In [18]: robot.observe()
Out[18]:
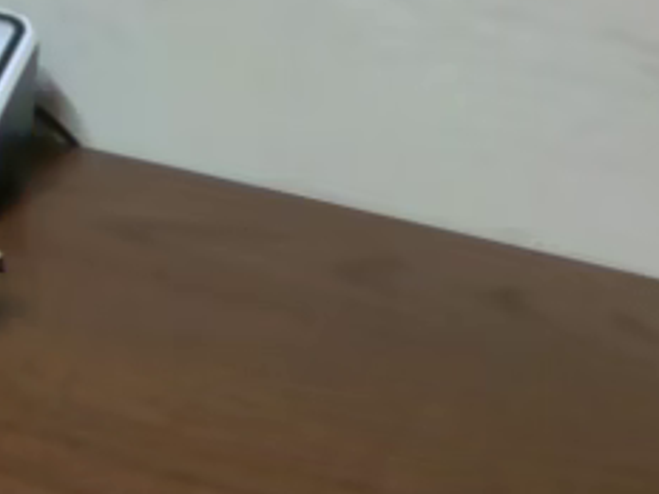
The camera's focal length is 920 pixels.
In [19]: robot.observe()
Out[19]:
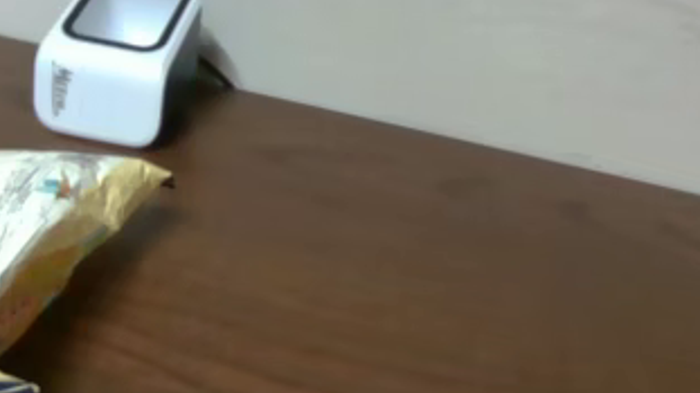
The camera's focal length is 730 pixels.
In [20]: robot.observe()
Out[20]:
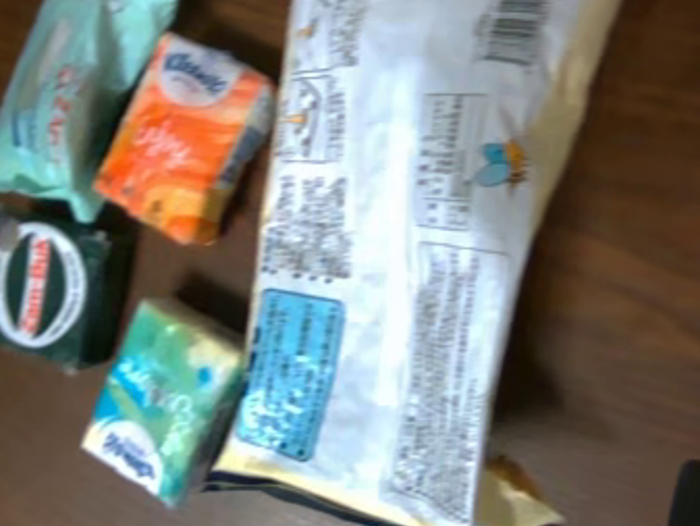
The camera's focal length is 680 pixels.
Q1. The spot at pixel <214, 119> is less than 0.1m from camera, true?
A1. nope

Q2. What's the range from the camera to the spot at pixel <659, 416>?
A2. roughly 0.248m

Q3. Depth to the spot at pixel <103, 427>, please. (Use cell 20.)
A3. roughly 0.278m

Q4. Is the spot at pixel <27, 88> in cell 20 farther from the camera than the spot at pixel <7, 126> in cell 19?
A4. nope

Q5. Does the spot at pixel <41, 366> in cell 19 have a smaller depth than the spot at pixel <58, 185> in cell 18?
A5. yep

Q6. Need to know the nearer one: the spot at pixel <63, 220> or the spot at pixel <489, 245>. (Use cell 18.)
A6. the spot at pixel <63, 220>

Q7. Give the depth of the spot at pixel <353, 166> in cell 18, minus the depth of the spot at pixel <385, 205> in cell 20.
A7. 0.391m

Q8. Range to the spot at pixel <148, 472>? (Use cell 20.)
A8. roughly 0.269m

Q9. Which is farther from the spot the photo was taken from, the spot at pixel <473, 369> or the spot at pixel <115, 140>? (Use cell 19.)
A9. the spot at pixel <115, 140>

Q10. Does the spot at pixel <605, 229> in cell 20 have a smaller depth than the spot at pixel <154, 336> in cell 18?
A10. yep

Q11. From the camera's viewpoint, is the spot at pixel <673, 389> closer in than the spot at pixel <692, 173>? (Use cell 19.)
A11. yep

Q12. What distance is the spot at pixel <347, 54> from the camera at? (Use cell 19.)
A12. roughly 0.608m

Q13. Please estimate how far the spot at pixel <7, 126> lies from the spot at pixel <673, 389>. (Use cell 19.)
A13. roughly 0.454m

